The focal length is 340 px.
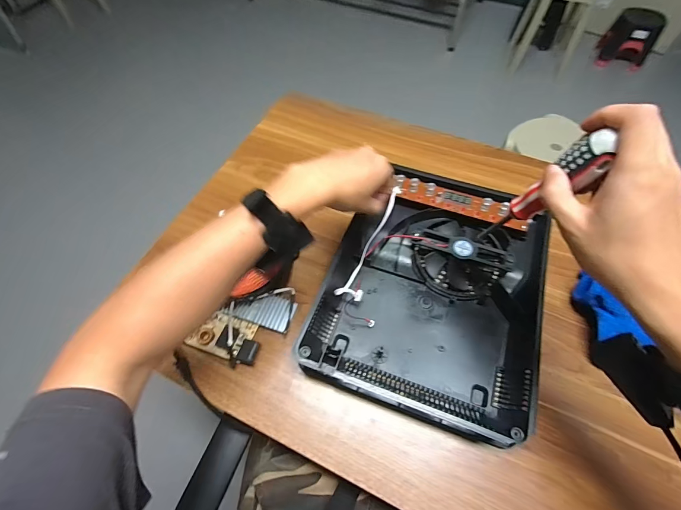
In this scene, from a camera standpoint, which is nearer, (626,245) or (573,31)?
(626,245)

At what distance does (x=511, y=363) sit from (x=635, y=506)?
0.590 ft

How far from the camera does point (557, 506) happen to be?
369 mm

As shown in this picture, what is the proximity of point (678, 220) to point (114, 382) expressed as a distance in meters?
0.421

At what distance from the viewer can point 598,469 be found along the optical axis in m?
0.388

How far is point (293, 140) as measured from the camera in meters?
0.661

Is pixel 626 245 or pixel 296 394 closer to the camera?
pixel 626 245

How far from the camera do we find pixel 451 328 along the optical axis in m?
0.449

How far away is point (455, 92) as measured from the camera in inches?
86.52

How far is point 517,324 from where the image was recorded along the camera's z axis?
454 mm

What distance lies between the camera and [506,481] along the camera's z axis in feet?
1.255

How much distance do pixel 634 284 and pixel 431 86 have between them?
7.740ft

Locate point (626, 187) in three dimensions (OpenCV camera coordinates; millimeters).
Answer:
(194, -46, 229)

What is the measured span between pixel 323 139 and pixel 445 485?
58.5cm

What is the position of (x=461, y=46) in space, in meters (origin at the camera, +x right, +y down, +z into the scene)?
(0.744, -1.280, 2.078)

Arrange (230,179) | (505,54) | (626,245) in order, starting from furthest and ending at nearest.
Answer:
(505,54) > (230,179) > (626,245)

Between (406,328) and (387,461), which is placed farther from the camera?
(406,328)

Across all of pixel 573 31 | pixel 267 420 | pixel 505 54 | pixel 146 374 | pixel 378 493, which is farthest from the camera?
pixel 505 54

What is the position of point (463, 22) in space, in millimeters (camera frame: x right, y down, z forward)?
(738, -1395, 2028)

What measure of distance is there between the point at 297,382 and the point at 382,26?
261.2 cm

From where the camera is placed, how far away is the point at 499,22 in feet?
6.689

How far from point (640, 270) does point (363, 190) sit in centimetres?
23.9

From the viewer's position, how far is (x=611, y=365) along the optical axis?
284 millimetres
